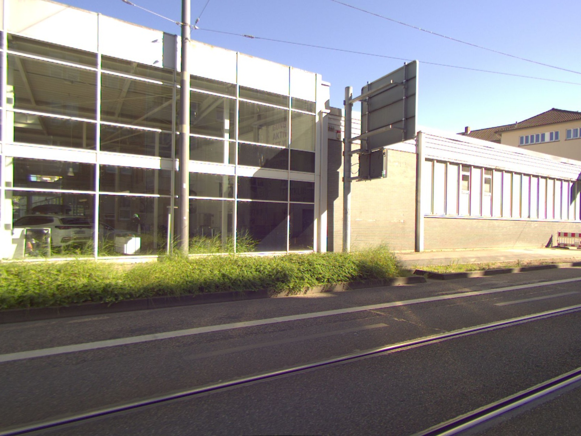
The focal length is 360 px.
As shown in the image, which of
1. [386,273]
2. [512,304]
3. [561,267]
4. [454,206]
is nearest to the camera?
[512,304]

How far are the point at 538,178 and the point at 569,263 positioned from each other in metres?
11.9

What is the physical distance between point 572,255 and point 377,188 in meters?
9.83

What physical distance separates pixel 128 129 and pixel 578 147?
5001 cm

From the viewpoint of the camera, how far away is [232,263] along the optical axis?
7547 mm

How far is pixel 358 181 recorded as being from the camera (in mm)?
15654

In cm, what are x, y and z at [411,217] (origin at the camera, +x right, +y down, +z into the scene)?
(589, -3, 1743)

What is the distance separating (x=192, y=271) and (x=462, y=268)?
321 inches

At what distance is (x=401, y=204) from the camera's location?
55.9 feet

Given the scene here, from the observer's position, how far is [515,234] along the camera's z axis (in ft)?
72.9

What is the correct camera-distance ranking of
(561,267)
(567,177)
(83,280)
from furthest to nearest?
(567,177) → (561,267) → (83,280)

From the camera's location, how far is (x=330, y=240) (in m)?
14.9

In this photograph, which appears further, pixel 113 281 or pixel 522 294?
pixel 522 294

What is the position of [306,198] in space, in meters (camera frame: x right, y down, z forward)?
(0.66, -0.77, 14.90)

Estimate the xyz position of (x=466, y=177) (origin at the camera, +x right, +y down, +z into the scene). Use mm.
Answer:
(9705, -2154, 19823)

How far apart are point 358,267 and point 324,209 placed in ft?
19.4

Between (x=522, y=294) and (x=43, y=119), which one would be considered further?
(x=43, y=119)

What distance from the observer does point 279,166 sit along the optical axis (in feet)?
44.5

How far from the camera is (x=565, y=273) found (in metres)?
11.1

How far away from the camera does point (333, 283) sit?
839cm

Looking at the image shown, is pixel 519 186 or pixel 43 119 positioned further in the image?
pixel 519 186

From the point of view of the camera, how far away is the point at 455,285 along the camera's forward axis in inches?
344

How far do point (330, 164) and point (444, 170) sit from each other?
7520 millimetres
